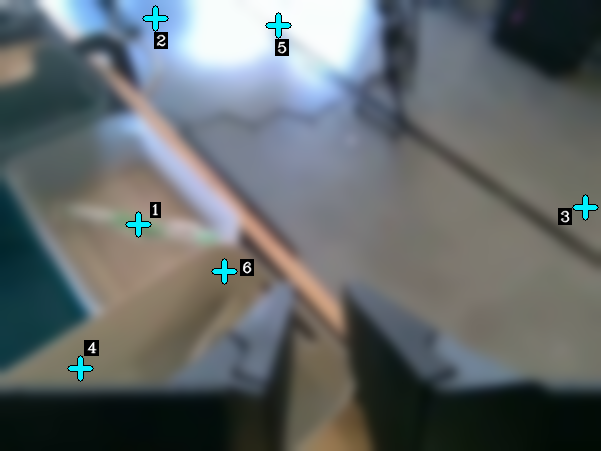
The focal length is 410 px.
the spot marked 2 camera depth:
237.1 centimetres.
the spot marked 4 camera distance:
25.7 centimetres.
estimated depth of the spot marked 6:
29.5 centimetres.
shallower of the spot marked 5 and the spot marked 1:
The spot marked 1.
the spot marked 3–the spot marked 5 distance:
187.5 centimetres.
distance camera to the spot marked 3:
168.7 centimetres.
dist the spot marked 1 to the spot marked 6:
11.4 centimetres.
